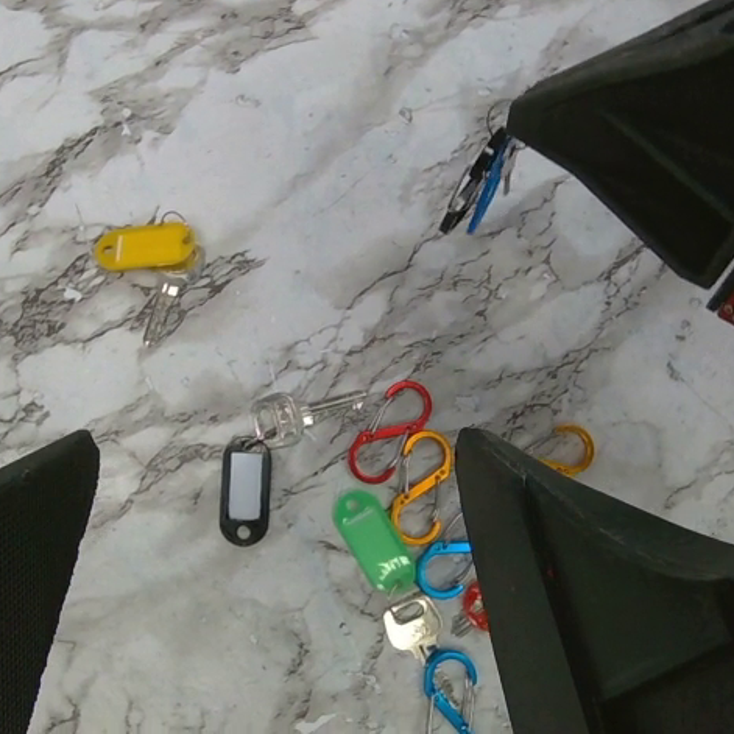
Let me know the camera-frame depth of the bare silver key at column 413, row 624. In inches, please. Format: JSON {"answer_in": 10.6}
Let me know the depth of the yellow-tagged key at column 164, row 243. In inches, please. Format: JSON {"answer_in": 11.1}
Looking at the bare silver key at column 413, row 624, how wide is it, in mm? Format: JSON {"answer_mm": 24}
